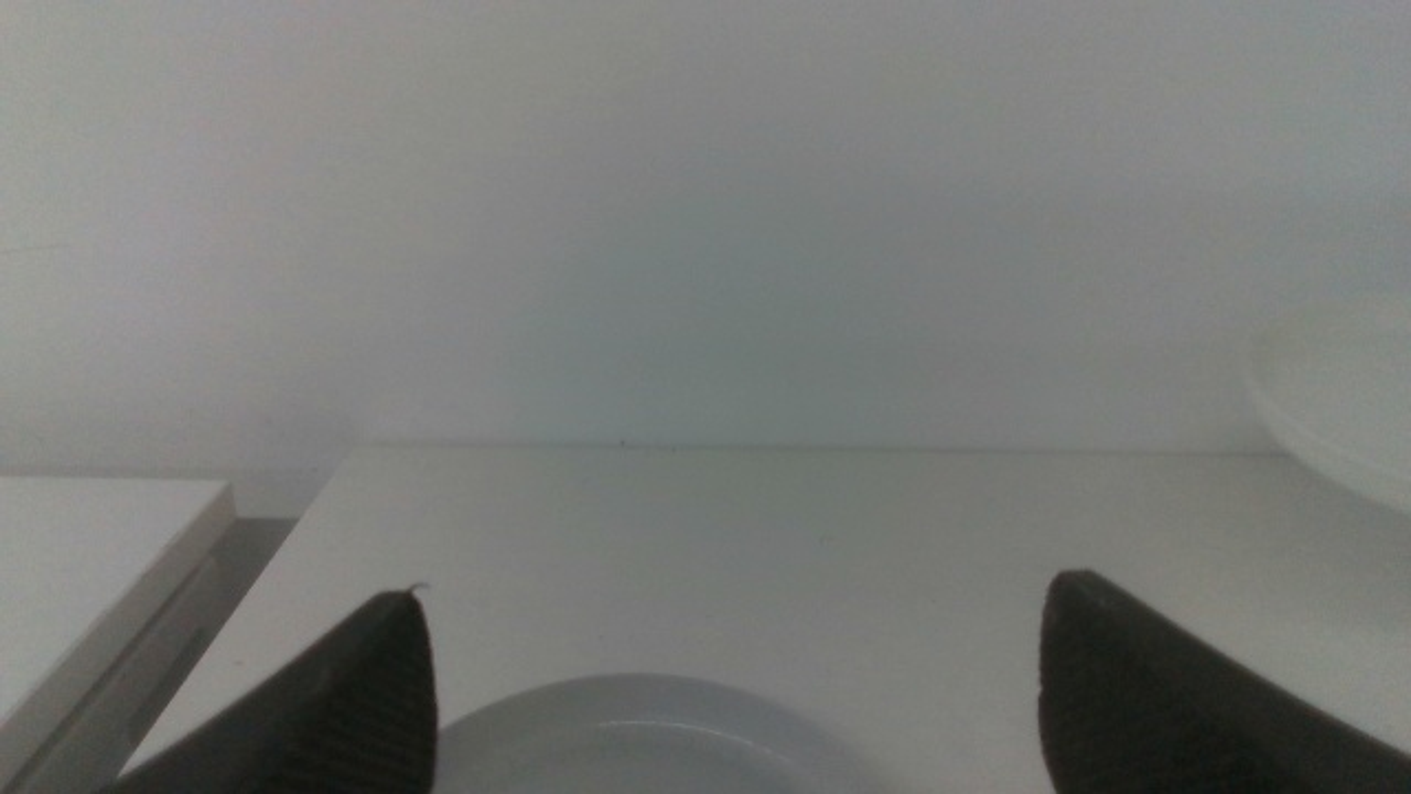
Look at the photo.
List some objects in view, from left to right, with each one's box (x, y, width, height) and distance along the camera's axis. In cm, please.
gray plate: [434, 675, 443, 119]; 40.0 cm
white bowl: [1243, 293, 168, 221]; 59.0 cm

